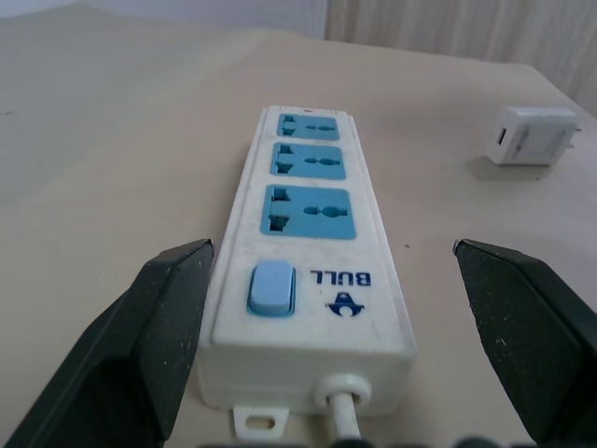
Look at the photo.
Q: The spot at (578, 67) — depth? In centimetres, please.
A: About 115.2 cm.
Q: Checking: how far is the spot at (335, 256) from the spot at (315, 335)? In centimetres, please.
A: About 3.2 cm.
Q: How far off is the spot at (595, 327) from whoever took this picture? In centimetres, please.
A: About 6.1 cm.
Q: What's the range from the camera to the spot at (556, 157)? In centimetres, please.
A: About 25.4 cm.
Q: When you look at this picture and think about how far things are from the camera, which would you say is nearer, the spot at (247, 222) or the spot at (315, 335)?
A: The spot at (315, 335).
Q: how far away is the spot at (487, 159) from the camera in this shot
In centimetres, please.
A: About 26.2 cm.
